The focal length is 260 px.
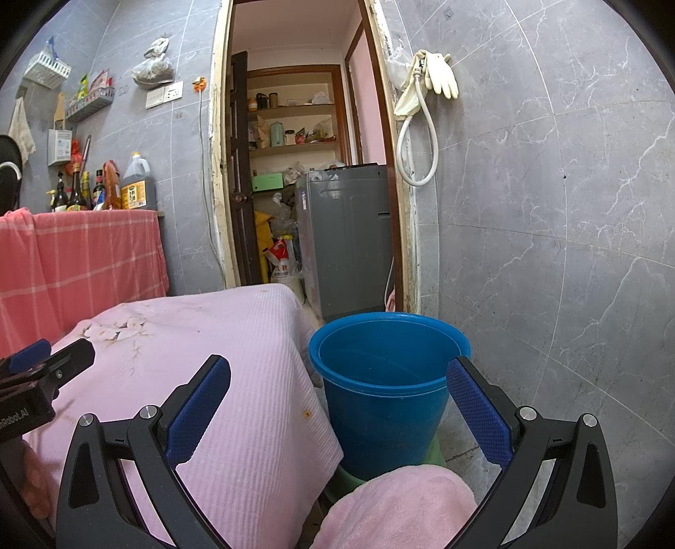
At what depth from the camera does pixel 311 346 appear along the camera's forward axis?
410 mm

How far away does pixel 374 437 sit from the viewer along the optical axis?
0.340 metres

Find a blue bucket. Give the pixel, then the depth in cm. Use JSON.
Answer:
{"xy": [388, 397], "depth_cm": 29.0}

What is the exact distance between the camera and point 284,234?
6.238ft

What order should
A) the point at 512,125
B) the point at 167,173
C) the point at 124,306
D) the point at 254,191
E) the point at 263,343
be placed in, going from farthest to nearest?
the point at 254,191 → the point at 167,173 → the point at 512,125 → the point at 124,306 → the point at 263,343

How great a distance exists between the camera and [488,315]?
0.731 metres

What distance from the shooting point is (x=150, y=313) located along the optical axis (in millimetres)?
407

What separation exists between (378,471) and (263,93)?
2.638 metres

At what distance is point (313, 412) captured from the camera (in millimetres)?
287

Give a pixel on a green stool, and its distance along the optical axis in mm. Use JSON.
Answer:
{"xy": [434, 456], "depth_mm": 412}

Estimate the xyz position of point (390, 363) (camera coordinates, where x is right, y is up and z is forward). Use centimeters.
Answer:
(12.2, -17.9, 54.1)

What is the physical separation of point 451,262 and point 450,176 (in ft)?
1.066

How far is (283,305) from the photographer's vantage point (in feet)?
1.316

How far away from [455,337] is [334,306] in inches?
39.19

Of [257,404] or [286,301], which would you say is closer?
[257,404]

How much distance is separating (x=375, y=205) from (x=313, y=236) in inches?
14.49

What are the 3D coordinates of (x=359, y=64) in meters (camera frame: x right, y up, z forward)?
(0.188, 1.644, 1.445)

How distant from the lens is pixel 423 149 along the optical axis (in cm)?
89.5

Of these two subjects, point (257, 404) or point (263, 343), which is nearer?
point (257, 404)
